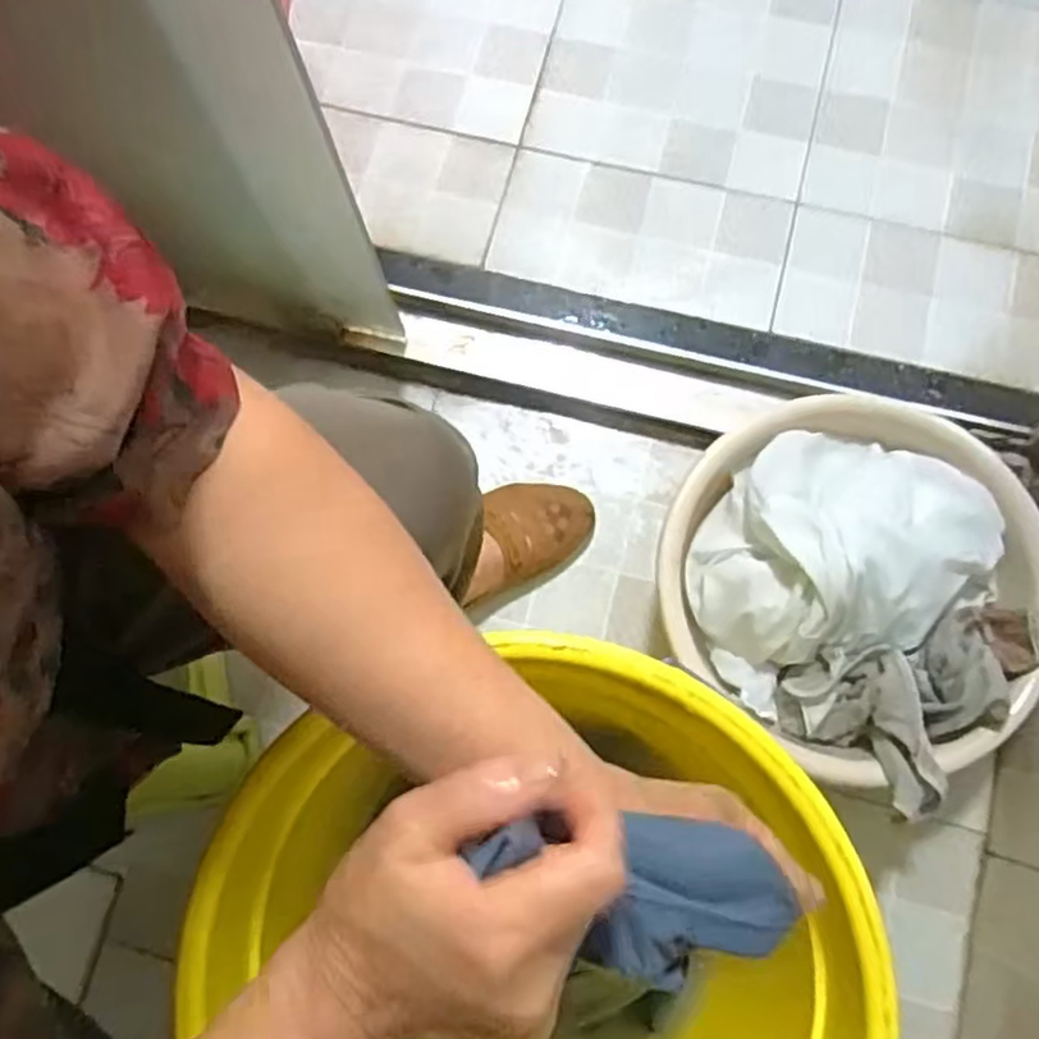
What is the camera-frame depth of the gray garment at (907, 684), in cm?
65.9
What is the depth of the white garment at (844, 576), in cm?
69.3
